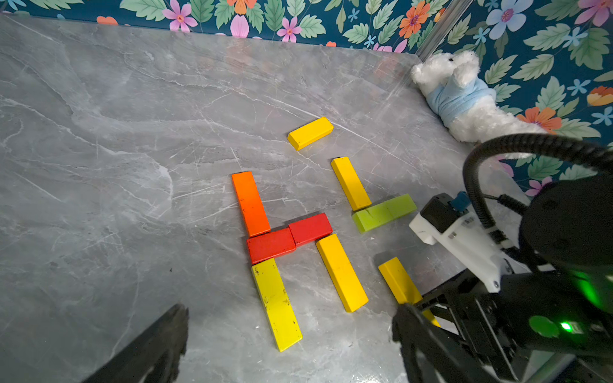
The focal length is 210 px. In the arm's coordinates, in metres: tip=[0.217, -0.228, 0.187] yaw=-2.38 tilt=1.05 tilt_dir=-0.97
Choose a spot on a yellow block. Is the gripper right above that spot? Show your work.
Yellow block: pixel (275, 299)
Going straight down, the gripper lands at: (252, 326)
Error right in the picture: about 0.022 m
Error up in the picture: about 0.025 m
Picture right, in the arm's axes = (cos(yaw), sin(yaw)) = (cos(-2.38), sin(-2.38)) = (-0.724, -0.690)
Picture up, in the arm's axes = (-sin(yaw), cos(yaw)) = (0.690, -0.724)
Move = error right * picture right + error up * picture up = 0.022 * (-0.724, -0.690) + 0.025 * (0.690, -0.724) = (0.001, -0.033) m
New position = tip + move = (0.217, -0.228) + (0.001, -0.033) = (0.218, -0.261) m
Length of the move = sqrt(0.001^2 + (-0.033)^2) = 0.033 m
Lined up (within 0.02 m)? 0.033 >= 0.02, so no
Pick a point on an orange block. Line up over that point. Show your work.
Orange block: pixel (252, 208)
Going straight down, the gripper lands at: (252, 326)
Error right in the picture: about -0.017 m
Error up in the picture: about 0.128 m
Picture right, in the arm's axes = (cos(yaw), sin(yaw)) = (cos(-2.38), sin(-2.38)) = (-0.724, -0.690)
Picture up, in the arm's axes = (-sin(yaw), cos(yaw)) = (0.690, -0.724)
Move = error right * picture right + error up * picture up = -0.017 * (-0.724, -0.690) + 0.128 * (0.690, -0.724) = (0.101, -0.081) m
New position = tip + move = (0.217, -0.228) + (0.101, -0.081) = (0.318, -0.309) m
Length of the move = sqrt(0.101^2 + (-0.081)^2) = 0.129 m
Lined up before the move (within 0.02 m)? 0.129 >= 0.02, so no
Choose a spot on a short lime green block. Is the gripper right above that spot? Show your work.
Short lime green block: pixel (375, 216)
Going straight down, the gripper lands at: (252, 326)
Error right in the picture: about 0.174 m
Error up in the picture: about 0.141 m
Picture right, in the arm's axes = (cos(yaw), sin(yaw)) = (cos(-2.38), sin(-2.38)) = (-0.724, -0.690)
Picture up, in the arm's axes = (-sin(yaw), cos(yaw)) = (0.690, -0.724)
Move = error right * picture right + error up * picture up = 0.174 * (-0.724, -0.690) + 0.141 * (0.690, -0.724) = (-0.029, -0.222) m
New position = tip + move = (0.217, -0.228) + (-0.029, -0.222) = (0.188, -0.450) m
Length of the move = sqrt((-0.029)^2 + (-0.222)^2) = 0.224 m
Lined up (within 0.02 m)? 0.224 >= 0.02, so no
